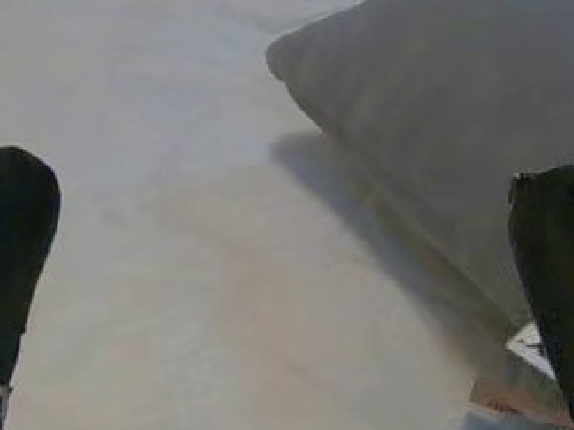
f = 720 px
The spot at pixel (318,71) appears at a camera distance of 323mm.
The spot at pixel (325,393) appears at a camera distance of 306mm.
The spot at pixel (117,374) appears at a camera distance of 318mm.
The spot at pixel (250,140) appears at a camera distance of 422mm.
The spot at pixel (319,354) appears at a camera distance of 319mm.
